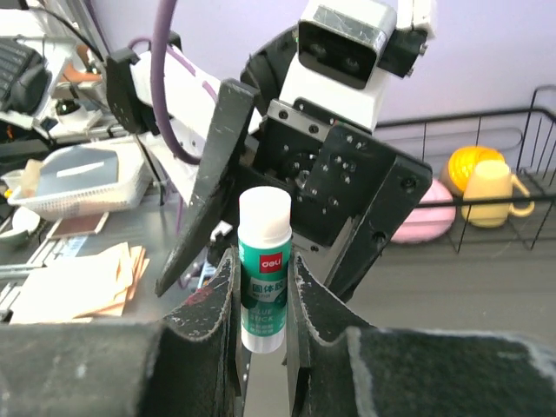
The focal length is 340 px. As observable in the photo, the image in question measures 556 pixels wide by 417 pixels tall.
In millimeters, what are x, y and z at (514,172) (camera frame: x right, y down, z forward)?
(553, -91, 786)

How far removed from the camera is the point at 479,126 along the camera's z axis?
29.77 inches

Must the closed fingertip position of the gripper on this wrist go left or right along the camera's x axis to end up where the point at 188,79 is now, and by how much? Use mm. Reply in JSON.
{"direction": "left", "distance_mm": 95}

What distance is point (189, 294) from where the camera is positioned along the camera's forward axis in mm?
666

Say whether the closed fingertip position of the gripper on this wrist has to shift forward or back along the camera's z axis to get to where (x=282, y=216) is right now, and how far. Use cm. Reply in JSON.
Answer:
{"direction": "back", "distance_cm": 3.6}

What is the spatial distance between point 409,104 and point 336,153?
2.121 feet

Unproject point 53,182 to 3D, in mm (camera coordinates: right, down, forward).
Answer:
(-604, -77, 908)

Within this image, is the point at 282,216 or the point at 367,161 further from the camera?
the point at 367,161

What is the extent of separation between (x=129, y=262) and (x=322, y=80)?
0.661m

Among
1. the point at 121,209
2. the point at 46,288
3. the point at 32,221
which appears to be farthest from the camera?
the point at 32,221

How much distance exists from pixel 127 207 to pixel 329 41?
0.851 metres

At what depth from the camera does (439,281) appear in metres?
0.597

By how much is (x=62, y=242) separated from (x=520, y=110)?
1.110m

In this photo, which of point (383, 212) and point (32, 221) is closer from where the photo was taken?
point (383, 212)

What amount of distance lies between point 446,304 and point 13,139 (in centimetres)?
343.6

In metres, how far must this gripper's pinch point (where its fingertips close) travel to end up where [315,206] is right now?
0.072

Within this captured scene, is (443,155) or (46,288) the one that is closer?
(46,288)

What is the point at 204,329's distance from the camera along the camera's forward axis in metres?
0.073

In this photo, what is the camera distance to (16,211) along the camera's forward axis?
7.470 ft

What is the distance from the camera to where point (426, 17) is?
0.525 ft

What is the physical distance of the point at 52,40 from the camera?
703 mm

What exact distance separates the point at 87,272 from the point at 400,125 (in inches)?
30.00

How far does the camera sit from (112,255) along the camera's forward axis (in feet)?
2.440

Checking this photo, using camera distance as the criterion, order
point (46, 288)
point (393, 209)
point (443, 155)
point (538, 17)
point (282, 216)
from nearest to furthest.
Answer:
point (282, 216) < point (393, 209) < point (538, 17) < point (46, 288) < point (443, 155)

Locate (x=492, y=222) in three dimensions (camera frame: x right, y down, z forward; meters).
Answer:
(0.407, 0.022, 0.641)

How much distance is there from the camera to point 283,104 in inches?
7.79

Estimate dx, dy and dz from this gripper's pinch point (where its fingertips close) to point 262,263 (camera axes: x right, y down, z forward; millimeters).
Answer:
(-2, -2, -29)
